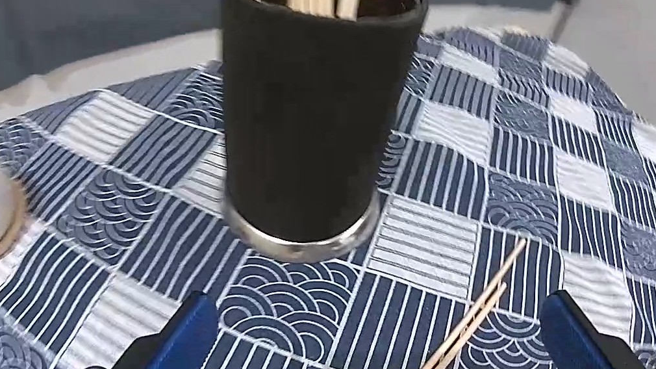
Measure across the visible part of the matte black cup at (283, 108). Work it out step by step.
Real span: about 9.1 cm
Endpoints: (223, 101), (392, 123)
Span in the image = sqrt((392 - 223)^2 + (123 - 101)^2) = 170 px
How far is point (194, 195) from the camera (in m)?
0.273
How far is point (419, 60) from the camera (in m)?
0.468
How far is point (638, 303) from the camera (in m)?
0.285
